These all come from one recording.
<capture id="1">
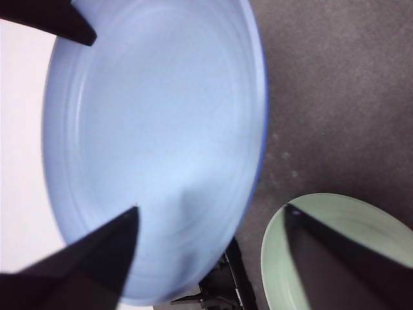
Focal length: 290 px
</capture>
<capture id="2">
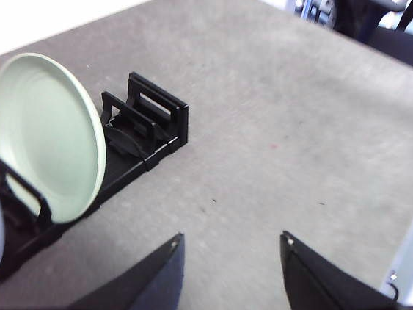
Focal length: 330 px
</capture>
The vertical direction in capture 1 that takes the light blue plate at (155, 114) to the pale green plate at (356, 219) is down.
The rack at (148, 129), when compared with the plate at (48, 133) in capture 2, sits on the right.
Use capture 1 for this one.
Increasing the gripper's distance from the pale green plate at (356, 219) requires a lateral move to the left.
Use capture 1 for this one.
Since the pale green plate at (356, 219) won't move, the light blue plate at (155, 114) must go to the right in the image to meet it.
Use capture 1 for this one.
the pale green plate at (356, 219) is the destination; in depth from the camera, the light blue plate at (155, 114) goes farther
